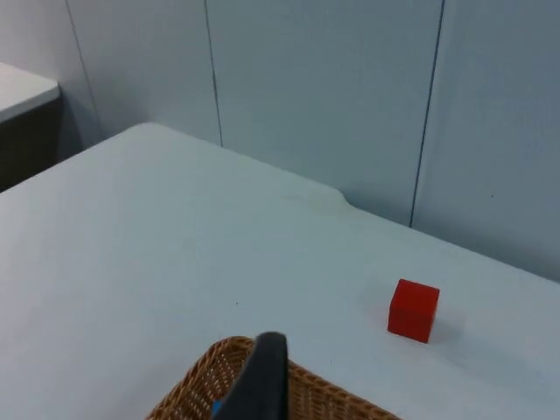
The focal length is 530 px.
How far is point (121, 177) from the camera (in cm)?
96.7
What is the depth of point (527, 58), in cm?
62.4
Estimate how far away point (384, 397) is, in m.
0.586
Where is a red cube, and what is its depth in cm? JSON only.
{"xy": [415, 299], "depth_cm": 63.6}
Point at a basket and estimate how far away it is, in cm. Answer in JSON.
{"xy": [313, 398], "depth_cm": 52.9}
